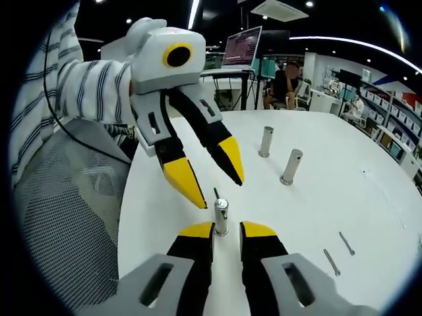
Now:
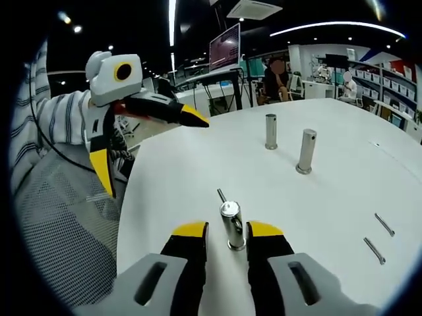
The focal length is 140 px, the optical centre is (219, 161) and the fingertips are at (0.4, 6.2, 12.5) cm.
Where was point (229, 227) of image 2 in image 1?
[218, 217]
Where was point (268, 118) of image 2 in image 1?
[265, 131]
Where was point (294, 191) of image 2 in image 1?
[273, 198]
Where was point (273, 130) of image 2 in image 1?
[268, 141]
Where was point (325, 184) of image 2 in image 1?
[301, 197]
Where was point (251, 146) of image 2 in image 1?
[246, 150]
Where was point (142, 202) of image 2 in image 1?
[145, 188]
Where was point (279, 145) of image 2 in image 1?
[271, 154]
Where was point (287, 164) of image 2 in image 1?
[273, 173]
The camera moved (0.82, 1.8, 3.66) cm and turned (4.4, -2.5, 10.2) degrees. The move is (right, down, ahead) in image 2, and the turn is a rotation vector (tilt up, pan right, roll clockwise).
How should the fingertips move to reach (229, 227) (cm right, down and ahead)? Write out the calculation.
In image 1: (218, 217)
Lens distortion: small
Corrected for the turn = (218, 217) rotated by (-4.4, 2.5, -10.2) degrees = (235, 229)
Shift in x = 235 − 229 = 6 px, too small to triangulate
Depth by eye ≈ 9.1 cm
Right of the camera ≈ 0.7 cm
Down from the camera ≈ 4.7 cm
From the fingertips = (right, down, depth) − fingertips = (0.7, 4.7, 9.1) − (0.4, 6.2, 12.5) = (0.3, -1.5, -3.4) cm
Between the fingers? maybe
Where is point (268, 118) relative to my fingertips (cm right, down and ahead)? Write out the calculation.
In image 1: (265, 131)
Lens distortion: small
Corrected for the turn = (265, 131) rotated by (-4.4, 2.5, -10.2) degrees = (266, 134)
Shift in y = 134 − 118 = 16 px
Pixels from centre = 134 − 161 = -27 px
Depth = (focal length × move down − pixels from centre × move ahead) ÷ shift = (140 × 1.8 − (-27) × 3.66) ÷ 16 = (252 − (-98.82)) ÷ 16 = 350.82 ÷ 16 = 21.9 cm
Right of the camera ≈ 8.2 cm
Down from the camera ≈ -7.2 cm
From the fingertips = (right, down, depth) − fingertips = (8.2, -7.2, 21.9) − (0.4, 6.2, 12.5) = (7.8, -13.4, 9.4) cm
Between the fingers? no
